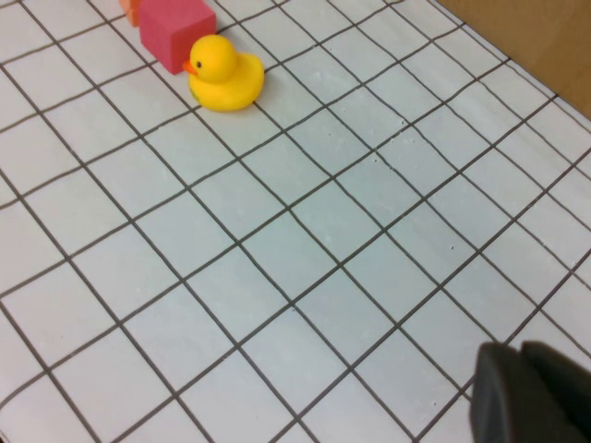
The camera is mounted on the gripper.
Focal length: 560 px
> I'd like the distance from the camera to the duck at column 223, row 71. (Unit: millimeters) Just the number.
356
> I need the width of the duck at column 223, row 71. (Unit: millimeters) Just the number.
49
